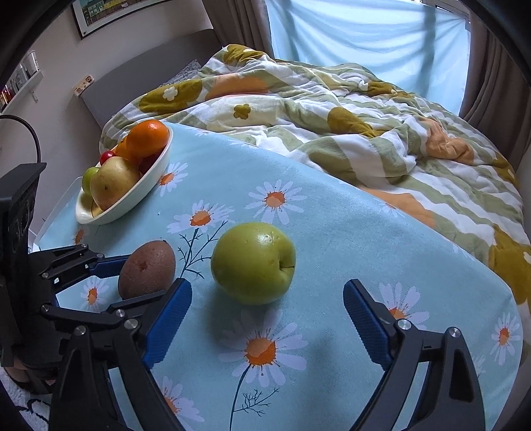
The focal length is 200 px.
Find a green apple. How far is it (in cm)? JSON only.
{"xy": [253, 258], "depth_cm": 11.1}
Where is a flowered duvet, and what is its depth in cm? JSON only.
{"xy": [352, 126], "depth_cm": 47.5}
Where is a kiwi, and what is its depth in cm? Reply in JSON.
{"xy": [148, 271], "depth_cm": 13.7}
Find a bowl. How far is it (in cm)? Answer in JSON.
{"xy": [150, 178], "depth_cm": 21.0}
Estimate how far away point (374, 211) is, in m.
0.17
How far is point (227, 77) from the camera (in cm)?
67.9
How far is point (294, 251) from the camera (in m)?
0.13
